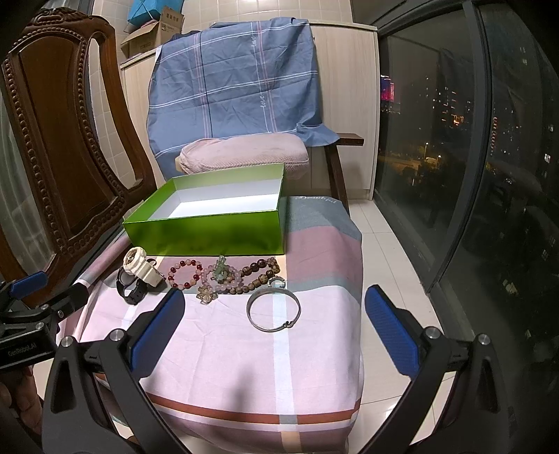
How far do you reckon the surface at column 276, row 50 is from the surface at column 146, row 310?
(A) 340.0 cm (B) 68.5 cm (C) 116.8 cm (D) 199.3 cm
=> (C)
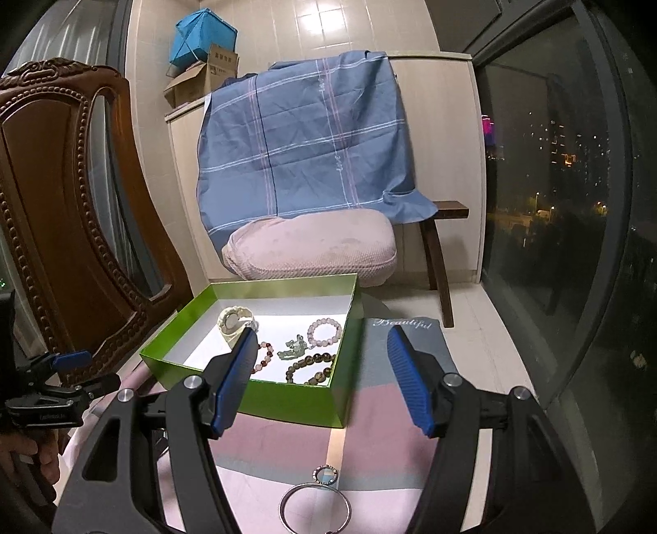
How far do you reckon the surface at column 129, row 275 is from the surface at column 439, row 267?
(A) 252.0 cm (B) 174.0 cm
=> (B)
